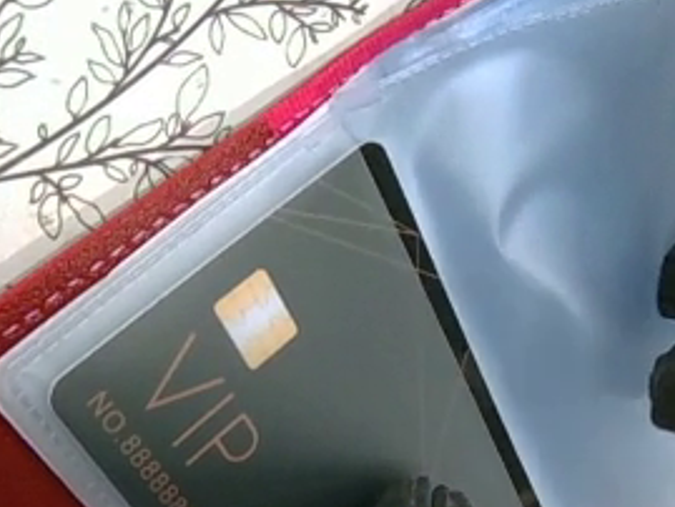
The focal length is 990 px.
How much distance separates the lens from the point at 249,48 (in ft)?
0.43

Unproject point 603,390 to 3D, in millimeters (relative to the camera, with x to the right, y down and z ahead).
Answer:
(46, 24, 166)

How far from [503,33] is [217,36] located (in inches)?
1.75

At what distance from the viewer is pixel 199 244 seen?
129 millimetres

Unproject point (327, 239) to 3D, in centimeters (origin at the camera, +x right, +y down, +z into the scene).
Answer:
(-0.1, -0.2, 13.8)

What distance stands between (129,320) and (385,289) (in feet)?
0.12

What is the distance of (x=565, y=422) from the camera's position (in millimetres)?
165

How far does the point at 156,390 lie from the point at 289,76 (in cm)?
4.4

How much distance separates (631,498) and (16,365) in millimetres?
112

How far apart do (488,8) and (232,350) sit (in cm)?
6.2

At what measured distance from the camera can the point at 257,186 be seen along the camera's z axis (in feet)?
0.43

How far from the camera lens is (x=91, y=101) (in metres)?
0.12

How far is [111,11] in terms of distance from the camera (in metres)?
0.12

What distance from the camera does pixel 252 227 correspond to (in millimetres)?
133

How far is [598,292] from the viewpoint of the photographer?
16.2 cm

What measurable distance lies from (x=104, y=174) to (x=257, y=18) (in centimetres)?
2.8

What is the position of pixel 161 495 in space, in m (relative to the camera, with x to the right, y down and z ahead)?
(-0.023, 0.032, 0.130)

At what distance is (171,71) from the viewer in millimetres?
126
